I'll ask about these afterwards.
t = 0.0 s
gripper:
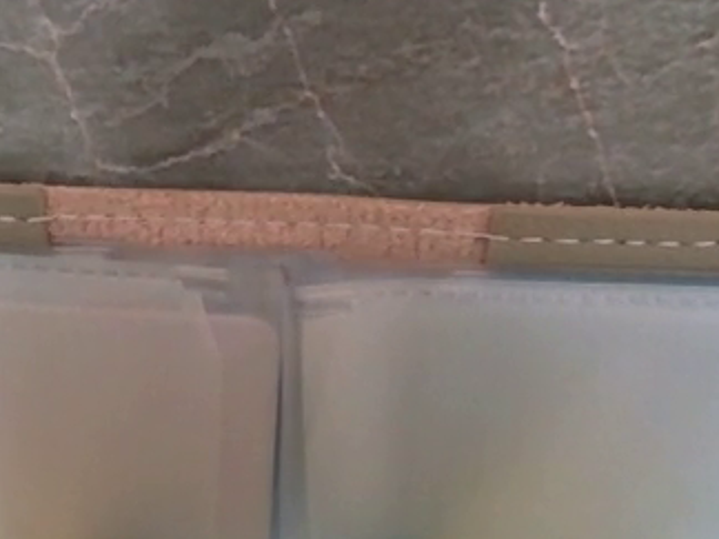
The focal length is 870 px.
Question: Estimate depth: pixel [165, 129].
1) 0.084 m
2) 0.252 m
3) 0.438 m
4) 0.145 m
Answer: 1) 0.084 m

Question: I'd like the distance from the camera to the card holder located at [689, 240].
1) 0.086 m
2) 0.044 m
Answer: 1) 0.086 m

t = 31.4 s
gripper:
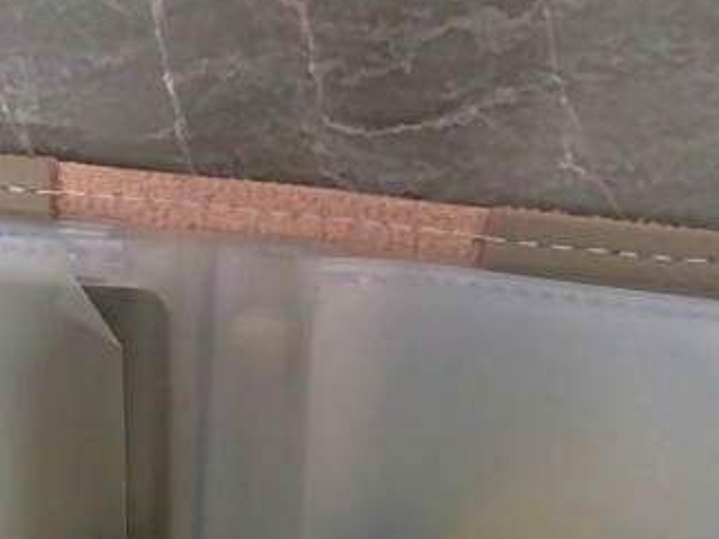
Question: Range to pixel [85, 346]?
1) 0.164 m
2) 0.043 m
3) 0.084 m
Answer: 3) 0.084 m

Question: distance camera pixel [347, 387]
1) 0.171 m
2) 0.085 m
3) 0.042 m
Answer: 2) 0.085 m

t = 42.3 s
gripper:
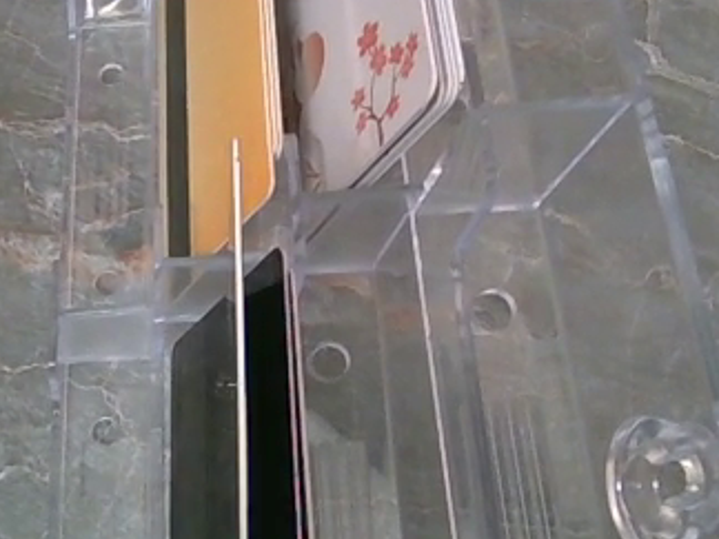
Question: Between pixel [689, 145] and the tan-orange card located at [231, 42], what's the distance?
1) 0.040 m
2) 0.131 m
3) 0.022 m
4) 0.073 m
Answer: 2) 0.131 m

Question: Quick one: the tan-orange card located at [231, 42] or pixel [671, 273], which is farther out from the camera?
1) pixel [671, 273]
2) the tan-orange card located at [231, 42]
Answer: 1) pixel [671, 273]

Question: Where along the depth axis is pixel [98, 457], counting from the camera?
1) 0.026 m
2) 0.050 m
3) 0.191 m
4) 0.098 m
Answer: 3) 0.191 m

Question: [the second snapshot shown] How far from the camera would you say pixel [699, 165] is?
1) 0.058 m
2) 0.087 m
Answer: 2) 0.087 m

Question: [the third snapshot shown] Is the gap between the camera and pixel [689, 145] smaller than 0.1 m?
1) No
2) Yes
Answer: 1) No

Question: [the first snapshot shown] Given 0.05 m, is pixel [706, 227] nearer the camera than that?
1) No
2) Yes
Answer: 1) No

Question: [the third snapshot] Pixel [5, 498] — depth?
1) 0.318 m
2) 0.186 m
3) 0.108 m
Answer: 2) 0.186 m

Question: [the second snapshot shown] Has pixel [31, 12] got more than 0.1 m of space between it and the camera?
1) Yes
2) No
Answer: 2) No

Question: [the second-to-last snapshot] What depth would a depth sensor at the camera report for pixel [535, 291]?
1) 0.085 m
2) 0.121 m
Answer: 1) 0.085 m

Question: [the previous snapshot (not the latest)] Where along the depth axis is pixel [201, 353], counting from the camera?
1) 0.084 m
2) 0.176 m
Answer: 1) 0.084 m

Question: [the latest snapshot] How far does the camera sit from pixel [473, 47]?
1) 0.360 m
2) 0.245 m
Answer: 2) 0.245 m

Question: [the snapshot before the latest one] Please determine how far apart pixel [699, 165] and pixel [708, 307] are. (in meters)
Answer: 0.014 m

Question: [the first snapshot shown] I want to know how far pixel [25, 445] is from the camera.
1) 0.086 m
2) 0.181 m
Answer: 1) 0.086 m

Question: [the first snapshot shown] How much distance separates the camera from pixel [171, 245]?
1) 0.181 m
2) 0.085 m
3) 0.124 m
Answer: 2) 0.085 m

